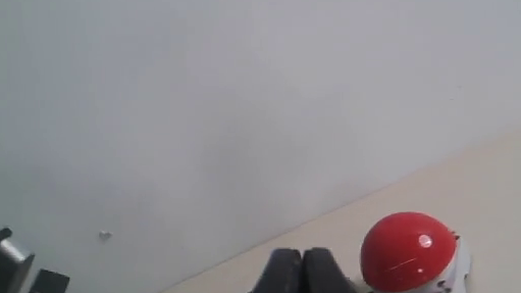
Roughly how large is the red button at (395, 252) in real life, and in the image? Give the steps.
True span ≈ 8.3 cm
Edge pixels: (361, 252), (454, 252)
Apparent span = 454 − 361 = 93 px
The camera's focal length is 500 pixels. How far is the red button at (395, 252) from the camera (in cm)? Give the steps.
Depth = focal length × true span / apparent span = 500 × 8.3 / 93 = 44.6 cm
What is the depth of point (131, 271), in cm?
81.9
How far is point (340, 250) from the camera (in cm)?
63.8
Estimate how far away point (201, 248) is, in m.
0.794
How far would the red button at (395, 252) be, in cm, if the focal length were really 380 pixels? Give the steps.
Depth = focal length × true span / apparent span = 380 × 8.3 / 93 = 33.9 cm
